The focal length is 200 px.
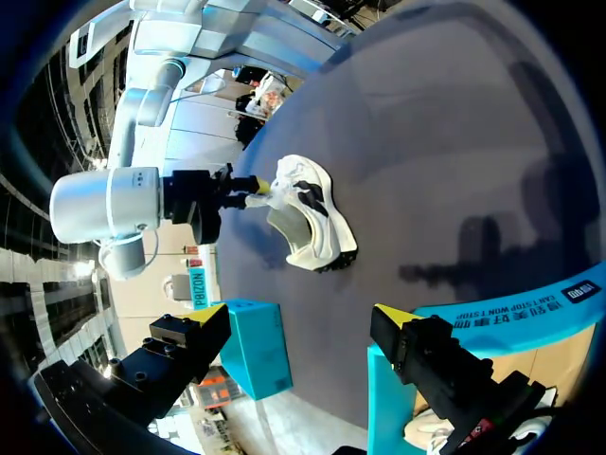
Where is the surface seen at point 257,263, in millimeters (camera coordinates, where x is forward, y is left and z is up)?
(692, 156, -109)

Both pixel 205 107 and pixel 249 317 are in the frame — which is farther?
pixel 205 107

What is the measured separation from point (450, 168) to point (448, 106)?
0.356 ft

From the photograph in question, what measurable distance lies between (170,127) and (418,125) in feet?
7.111

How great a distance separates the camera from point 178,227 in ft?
6.602

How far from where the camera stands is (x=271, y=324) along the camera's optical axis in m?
0.538

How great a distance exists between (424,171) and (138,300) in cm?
272.1

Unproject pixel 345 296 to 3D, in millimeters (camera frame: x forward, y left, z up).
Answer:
(379, -87, -127)

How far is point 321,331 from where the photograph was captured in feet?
1.406

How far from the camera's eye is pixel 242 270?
80.1 centimetres

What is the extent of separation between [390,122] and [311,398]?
71.8 cm

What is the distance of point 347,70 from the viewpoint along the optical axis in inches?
14.13

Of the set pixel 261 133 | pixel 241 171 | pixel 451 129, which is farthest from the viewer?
pixel 241 171

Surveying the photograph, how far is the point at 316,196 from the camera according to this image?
38.0 cm

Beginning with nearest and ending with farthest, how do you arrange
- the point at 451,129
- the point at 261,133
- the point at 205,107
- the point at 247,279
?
the point at 451,129 < the point at 261,133 < the point at 247,279 < the point at 205,107

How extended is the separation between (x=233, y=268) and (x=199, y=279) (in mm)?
1055

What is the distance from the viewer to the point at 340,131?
39.1 cm

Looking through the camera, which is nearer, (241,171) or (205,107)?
(241,171)

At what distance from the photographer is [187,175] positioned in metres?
0.256

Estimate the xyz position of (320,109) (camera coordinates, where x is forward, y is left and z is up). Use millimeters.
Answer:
(439, -49, 311)

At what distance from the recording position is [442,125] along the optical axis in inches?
8.66

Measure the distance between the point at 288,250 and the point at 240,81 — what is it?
8.687ft

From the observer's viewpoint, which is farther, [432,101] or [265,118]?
[265,118]
